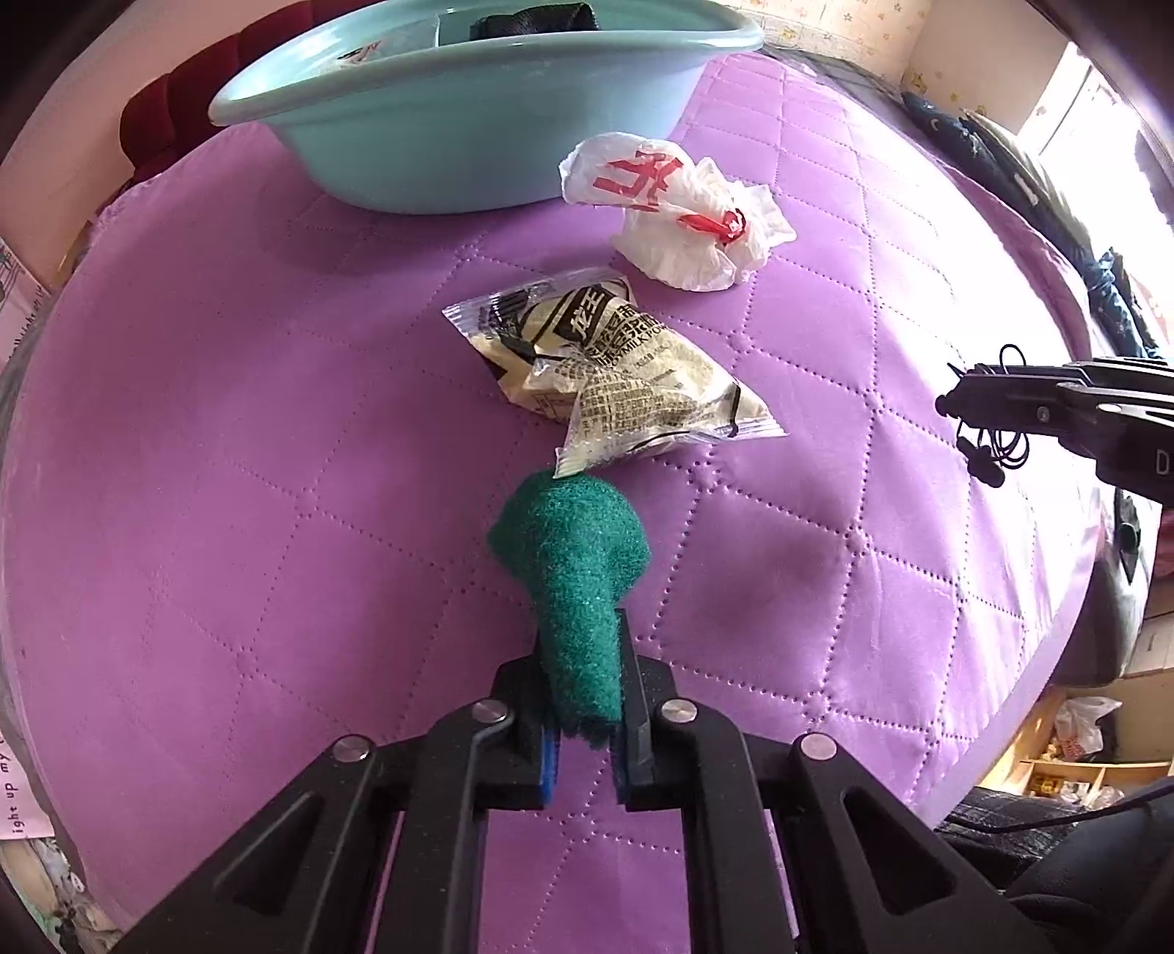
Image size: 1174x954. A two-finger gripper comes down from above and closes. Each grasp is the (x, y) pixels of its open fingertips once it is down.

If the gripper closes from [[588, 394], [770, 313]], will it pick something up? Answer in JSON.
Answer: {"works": false, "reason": "finger_hits_object"}

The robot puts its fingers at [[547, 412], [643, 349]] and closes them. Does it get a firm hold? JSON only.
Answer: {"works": false, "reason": "too_narrow"}

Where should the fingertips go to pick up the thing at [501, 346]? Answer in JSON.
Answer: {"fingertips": [[497, 438], [682, 331]]}

